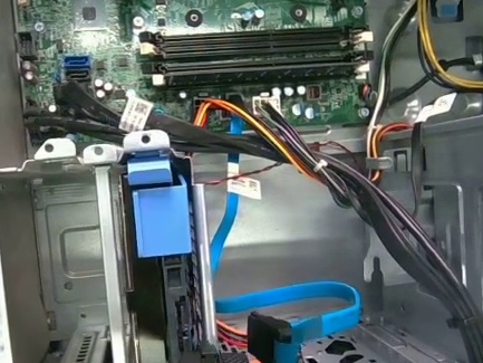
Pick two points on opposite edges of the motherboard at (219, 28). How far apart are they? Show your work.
Physical span: about 24.1 cm
Endpoints: (18, 28), (365, 28)
Span in the image = 365 - 18 = 347 px
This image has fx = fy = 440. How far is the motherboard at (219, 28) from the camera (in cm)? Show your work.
Distance from the camera = focal length * physical span / span in the image = 440 * 24.1 / 347 = 30.6 cm
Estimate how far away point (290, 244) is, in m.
0.34
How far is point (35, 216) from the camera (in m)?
0.32
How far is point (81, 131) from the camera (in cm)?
25.4
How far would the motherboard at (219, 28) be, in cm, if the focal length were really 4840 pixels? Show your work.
Distance from the camera = focal length * physical span / span in the image = 4840 * 24.1 / 347 = 336.1 cm
